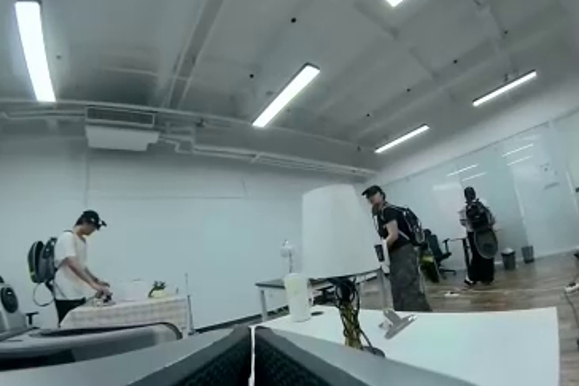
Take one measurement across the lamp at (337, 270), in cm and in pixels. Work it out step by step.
Real size ≈ 12.8 cm
Edge pixels: (304, 272), (376, 269)
Size in the image = √((376 - 304)² + (272 - 269)²) = 72 px
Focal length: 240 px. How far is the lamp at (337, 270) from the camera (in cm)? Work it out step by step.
Distance = focal length · real size / size in the image = 240 · 12.8 / 72 = 42.7 cm
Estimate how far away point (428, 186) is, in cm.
449.2
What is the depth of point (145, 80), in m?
2.68
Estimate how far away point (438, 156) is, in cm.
429.7
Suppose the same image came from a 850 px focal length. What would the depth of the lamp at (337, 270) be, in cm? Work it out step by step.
Distance = focal length · real size / size in the image = 850 · 12.8 / 72 = 151.1 cm
